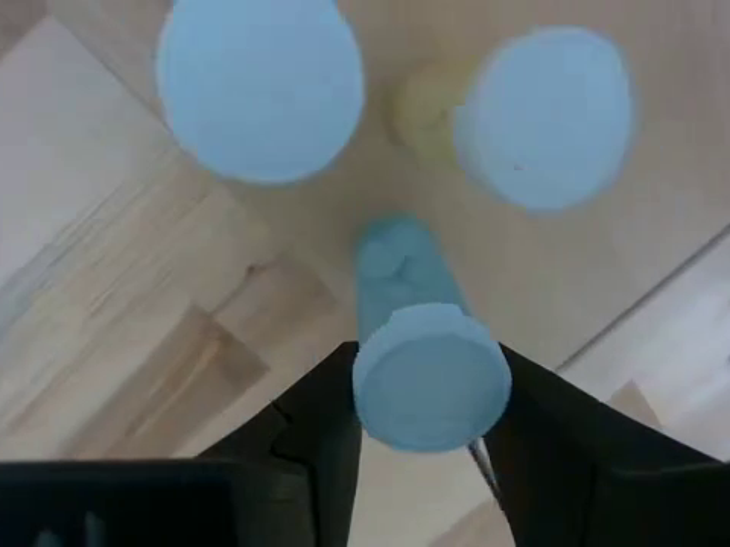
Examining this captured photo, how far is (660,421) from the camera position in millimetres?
252

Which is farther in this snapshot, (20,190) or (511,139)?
(20,190)

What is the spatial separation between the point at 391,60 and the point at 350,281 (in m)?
0.060

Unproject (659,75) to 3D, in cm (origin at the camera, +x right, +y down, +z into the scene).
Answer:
(8.4, -5.7, 13.9)

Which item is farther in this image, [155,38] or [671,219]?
[671,219]

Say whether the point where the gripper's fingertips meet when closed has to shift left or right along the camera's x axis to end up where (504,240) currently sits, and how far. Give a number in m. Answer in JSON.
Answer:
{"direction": "right", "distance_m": 0.030}

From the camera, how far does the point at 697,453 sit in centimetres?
6.0

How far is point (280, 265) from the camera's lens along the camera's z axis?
182mm

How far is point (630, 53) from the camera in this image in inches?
5.31

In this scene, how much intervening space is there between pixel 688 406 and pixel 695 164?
160mm

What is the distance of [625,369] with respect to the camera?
23.5cm

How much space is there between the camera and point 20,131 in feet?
0.496

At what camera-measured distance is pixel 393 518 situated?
9.31 inches

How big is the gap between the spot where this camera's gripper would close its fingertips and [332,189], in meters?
0.052

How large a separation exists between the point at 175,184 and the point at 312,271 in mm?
63

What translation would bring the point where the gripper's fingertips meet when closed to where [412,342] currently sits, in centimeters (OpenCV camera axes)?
(-0.4, -0.9, -3.1)

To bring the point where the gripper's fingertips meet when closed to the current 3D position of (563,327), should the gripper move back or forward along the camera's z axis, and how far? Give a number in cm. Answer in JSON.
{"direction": "forward", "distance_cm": 5.2}

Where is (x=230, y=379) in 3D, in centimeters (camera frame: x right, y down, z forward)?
(-5.3, 4.2, 19.4)

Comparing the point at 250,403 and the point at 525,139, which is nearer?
the point at 525,139

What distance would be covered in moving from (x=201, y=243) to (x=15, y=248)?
2.30 inches

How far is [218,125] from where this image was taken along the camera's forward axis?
0.063 metres

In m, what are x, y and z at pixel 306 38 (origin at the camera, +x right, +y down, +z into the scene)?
(-0.007, -0.029, 0.062)

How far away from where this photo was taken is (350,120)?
0.215 ft

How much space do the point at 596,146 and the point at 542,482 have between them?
0.162ft

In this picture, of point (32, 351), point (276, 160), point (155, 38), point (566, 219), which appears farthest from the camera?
point (32, 351)

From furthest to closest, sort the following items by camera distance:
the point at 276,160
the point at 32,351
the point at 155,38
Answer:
the point at 32,351 → the point at 155,38 → the point at 276,160
